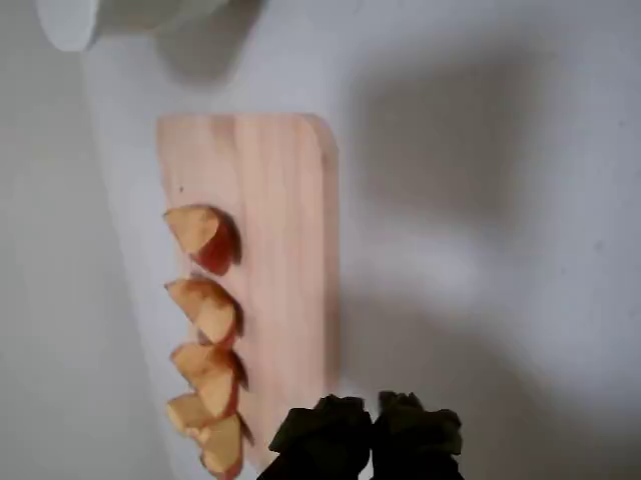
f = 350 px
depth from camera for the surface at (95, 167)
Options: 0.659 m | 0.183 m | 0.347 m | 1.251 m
0.347 m
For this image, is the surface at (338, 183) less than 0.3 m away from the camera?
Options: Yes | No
Yes
